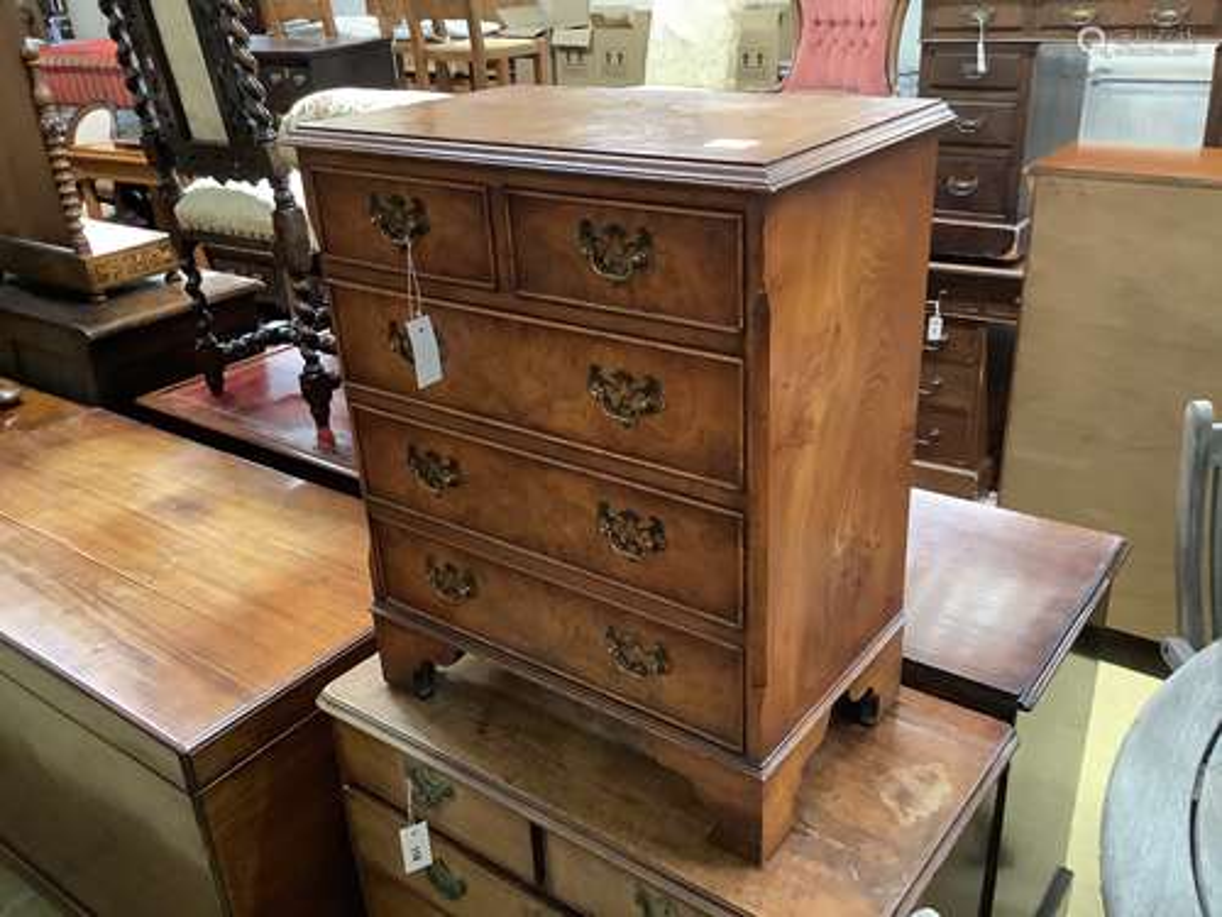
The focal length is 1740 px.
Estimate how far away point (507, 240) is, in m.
1.657
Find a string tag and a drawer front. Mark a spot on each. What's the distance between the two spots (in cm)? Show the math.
String tag: at (421, 331), depth ≈ 176.1 cm
Drawer front: at (558, 385), depth ≈ 169.6 cm
Offset across the image ≈ 15.2 cm
Depth offset = 176.1 - 169.6 = 6.5 cm
Distance = √(offset across the image² + depth offset²) = √(15.2² + 6.5²) = 16.5 cm
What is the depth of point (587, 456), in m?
1.701
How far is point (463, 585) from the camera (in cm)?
189.9
